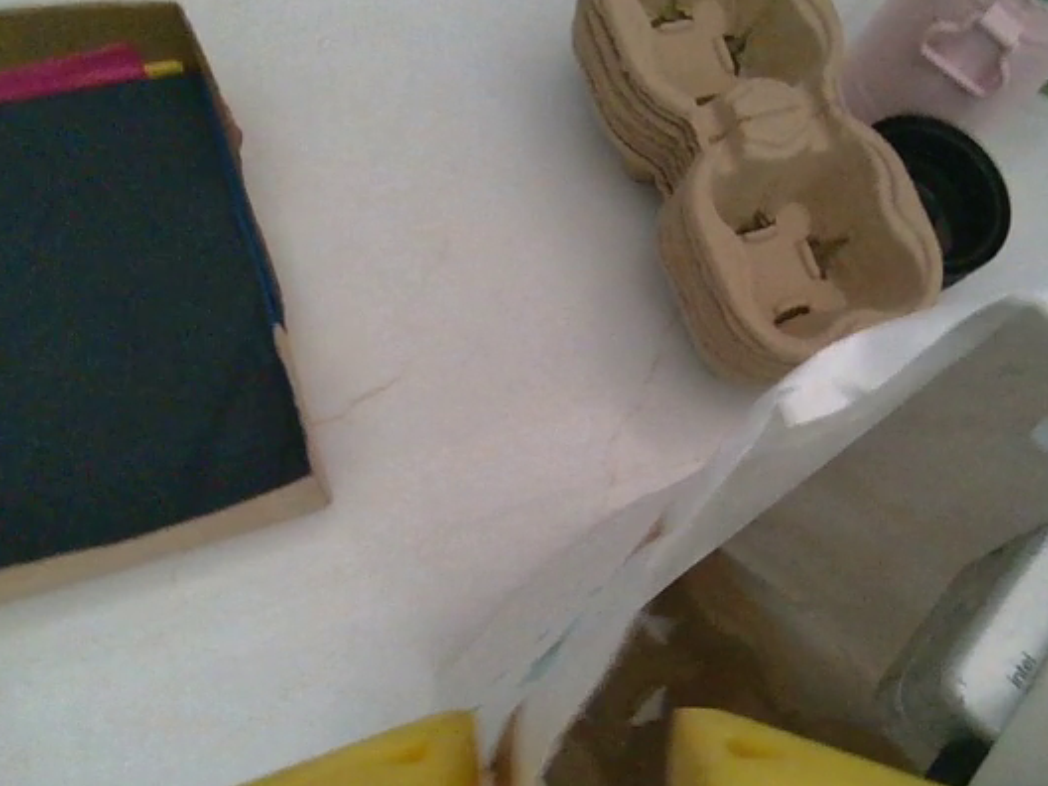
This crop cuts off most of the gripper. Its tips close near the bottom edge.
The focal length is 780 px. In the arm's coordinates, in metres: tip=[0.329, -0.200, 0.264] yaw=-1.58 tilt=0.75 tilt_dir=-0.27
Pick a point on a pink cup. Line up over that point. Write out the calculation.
Pink cup: pixel (951, 52)
Going straight down, the gripper lands at: (440, 699)
Offset right in the image ≈ 0.224 m
Offset up in the image ≈ 0.290 m
Image right, in the arm's axes = (cos(yaw), sin(yaw)) = (cos(-1.58), sin(-1.58)) = (-0.009, -1.000)
Image up, in the arm's axes = (-sin(yaw), cos(yaw)) = (1.000, -0.009)
Move = offset right × image right + offset up × image up = 0.224 × (-0.009, -1.000) + 0.290 × (1.000, -0.009) = (0.288, -0.227) m
Goal = tip + move = (0.329, -0.200) + (0.288, -0.227) = (0.617, -0.427) m
Distance to move = √(0.288² + (-0.227)²) = 0.367 m
Lined up already (within 0.02 m)? 0.367 ≥ 0.02, so no
